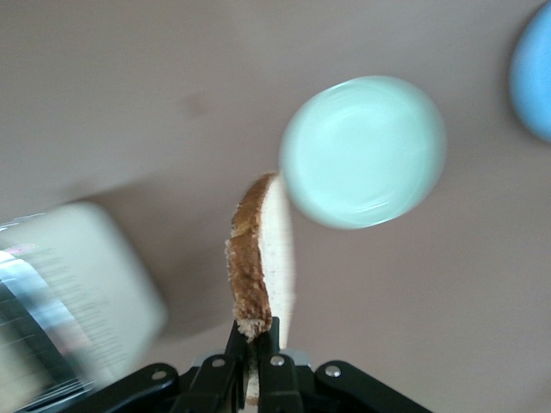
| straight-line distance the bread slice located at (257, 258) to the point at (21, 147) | 0.520 m |
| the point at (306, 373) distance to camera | 0.116 m |
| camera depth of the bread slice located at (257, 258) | 0.145 m |
